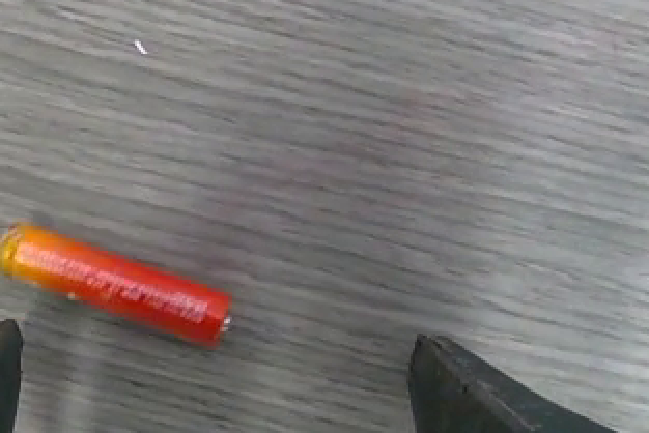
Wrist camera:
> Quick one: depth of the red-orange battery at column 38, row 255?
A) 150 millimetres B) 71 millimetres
A)
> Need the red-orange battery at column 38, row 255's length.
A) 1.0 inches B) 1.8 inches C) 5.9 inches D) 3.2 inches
B)
